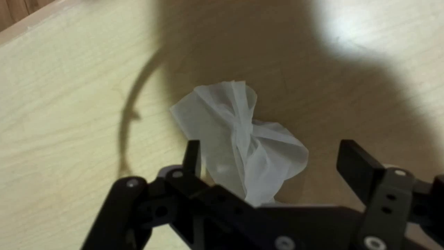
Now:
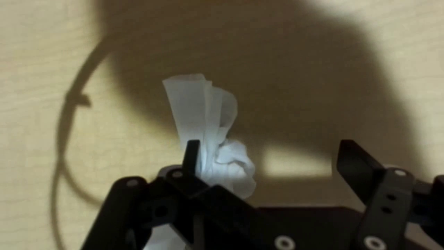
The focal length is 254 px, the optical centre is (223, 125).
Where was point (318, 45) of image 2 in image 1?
out of view
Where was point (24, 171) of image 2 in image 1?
hidden
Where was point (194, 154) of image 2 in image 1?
on the gripper
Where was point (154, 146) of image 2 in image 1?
hidden
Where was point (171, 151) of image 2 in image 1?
hidden
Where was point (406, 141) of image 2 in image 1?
out of view
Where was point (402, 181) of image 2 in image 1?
on the gripper
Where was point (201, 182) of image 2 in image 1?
on the gripper
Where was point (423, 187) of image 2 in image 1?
on the gripper
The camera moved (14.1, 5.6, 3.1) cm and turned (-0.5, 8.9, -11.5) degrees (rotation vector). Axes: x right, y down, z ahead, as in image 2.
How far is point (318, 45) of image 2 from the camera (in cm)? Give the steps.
In image 1: out of view, so can't triangulate
Estimated depth ~ 17.3 cm
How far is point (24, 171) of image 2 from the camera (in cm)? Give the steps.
In image 1: hidden, so can't triangulate
Estimated depth ~ 18.8 cm
